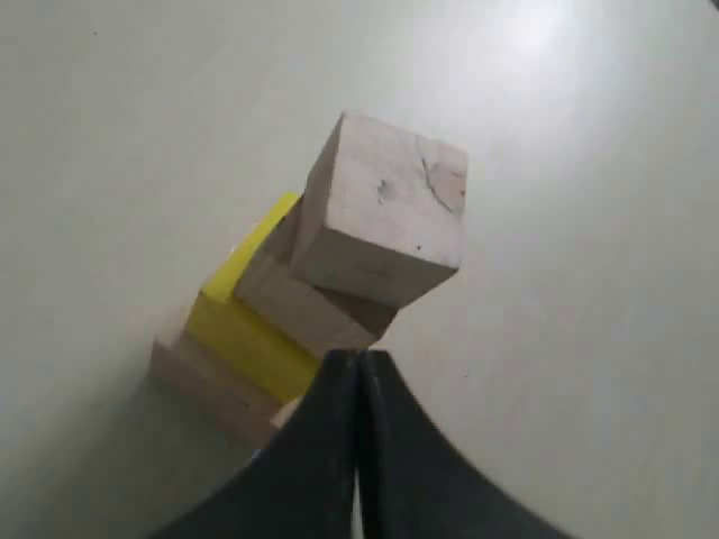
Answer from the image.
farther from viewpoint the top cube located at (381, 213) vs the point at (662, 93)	point at (662, 93)
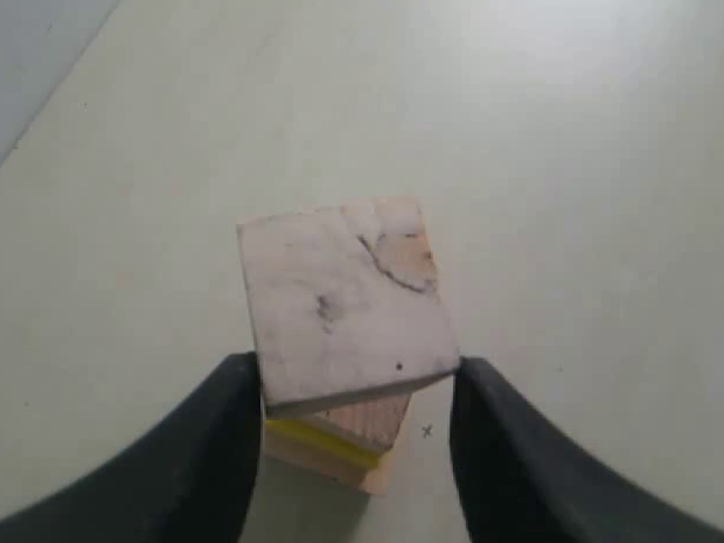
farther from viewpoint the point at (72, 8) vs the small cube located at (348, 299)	point at (72, 8)
